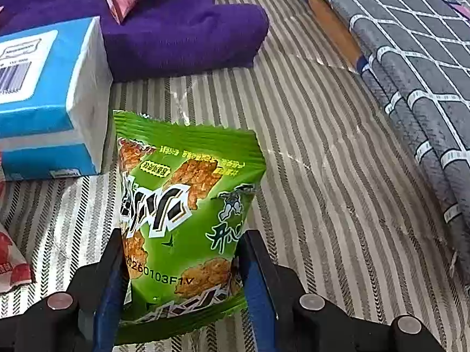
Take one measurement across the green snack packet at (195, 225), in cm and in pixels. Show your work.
Physical span: about 3.7 cm
Edge pixels: (121, 226), (243, 225)
Span in pixels = sqrt((243 - 121)^2 + (226 - 225)^2) = 122 px
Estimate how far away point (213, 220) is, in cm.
8.9
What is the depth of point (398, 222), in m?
0.149
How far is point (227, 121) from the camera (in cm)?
20.6
